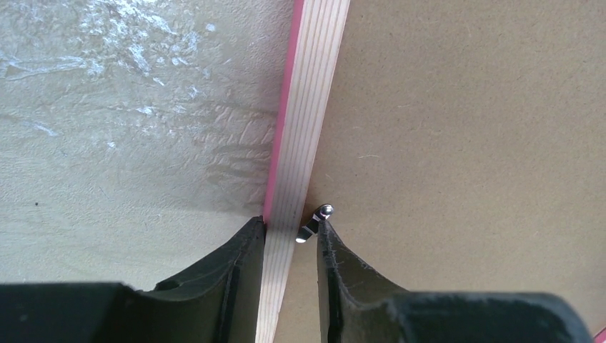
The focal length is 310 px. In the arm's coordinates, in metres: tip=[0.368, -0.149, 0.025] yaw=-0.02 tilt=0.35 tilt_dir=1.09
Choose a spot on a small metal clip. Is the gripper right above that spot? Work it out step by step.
Small metal clip: pixel (308, 230)
Going straight down, the gripper lands at: (291, 224)
Error right in the image ≈ 0.008 m
Error up in the image ≈ -0.005 m
Image right, in the arm's axes = (cos(yaw), sin(yaw)) = (cos(-0.02), sin(-0.02)) = (1.000, -0.020)
Image up, in the arm's axes = (-sin(yaw), cos(yaw)) = (0.020, 1.000)
Move = error right × image right + error up × image up = 0.008 × (1.000, -0.020) + (-0.005) × (0.020, 1.000) = (0.008, -0.005) m
Target = tip + move = (0.368, -0.149) + (0.008, -0.005) = (0.376, -0.154) m
Distance to move = √(0.008² + (-0.005)²) = 0.009 m
Lined up (within 0.02 m)? 0.009 < 0.02, so yes
